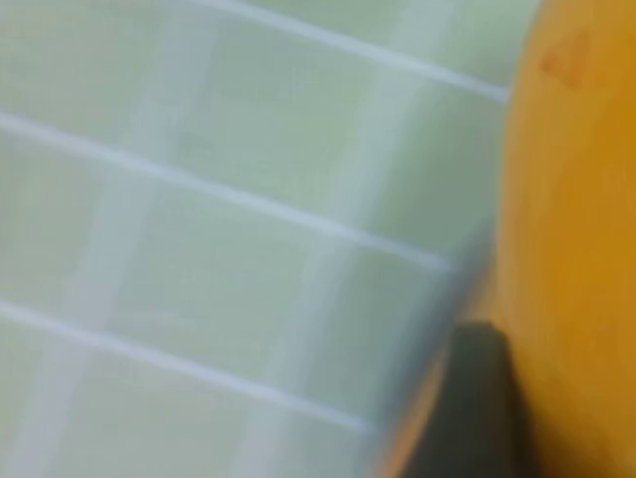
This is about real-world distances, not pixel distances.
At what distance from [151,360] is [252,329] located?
0.03 metres

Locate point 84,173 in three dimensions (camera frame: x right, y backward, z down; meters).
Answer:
(-0.059, -0.300, -0.017)

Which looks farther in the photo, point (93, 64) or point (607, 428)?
point (93, 64)

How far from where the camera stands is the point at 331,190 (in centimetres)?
29.2

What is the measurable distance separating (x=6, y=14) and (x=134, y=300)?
0.08 meters

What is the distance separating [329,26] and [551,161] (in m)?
0.21

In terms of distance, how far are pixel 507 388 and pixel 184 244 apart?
203mm

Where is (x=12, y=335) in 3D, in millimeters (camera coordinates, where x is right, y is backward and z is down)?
(-77, -304, 24)

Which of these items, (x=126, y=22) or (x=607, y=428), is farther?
(x=126, y=22)

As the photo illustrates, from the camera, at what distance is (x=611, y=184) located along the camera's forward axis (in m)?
0.08

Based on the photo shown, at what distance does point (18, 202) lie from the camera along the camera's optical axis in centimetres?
30.2

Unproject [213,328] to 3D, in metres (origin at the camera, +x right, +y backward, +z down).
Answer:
(-0.026, -0.296, 0.022)

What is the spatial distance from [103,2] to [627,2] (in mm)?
232

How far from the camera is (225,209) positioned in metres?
0.30

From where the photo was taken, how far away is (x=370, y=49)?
0.29 m

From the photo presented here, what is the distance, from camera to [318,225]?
292 mm

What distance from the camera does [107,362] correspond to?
30.0cm

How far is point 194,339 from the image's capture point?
0.30m

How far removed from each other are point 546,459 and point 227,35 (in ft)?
0.72

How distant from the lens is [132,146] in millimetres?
299

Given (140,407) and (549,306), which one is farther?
(140,407)
